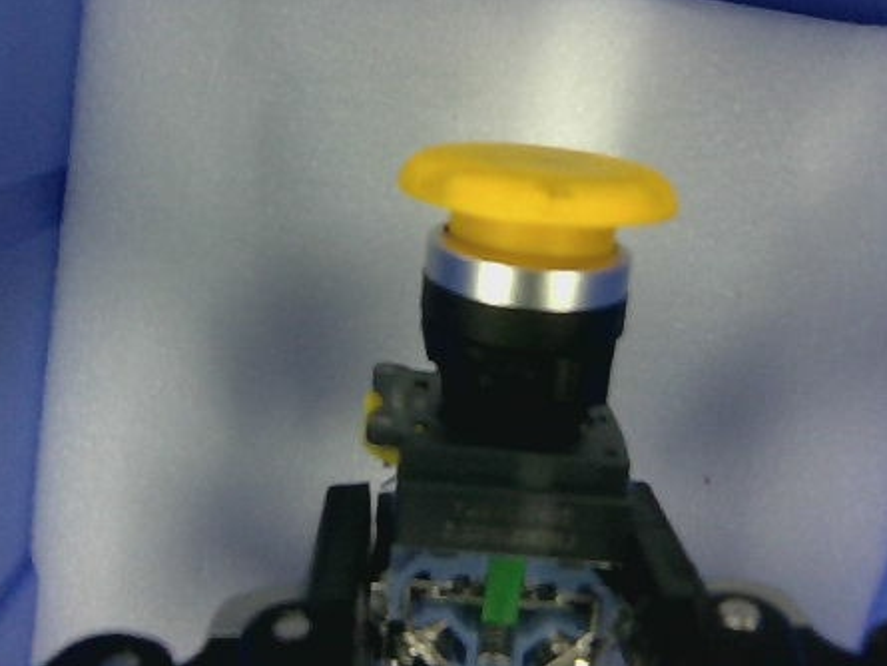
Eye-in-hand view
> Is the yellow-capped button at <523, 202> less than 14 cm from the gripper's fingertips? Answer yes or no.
yes
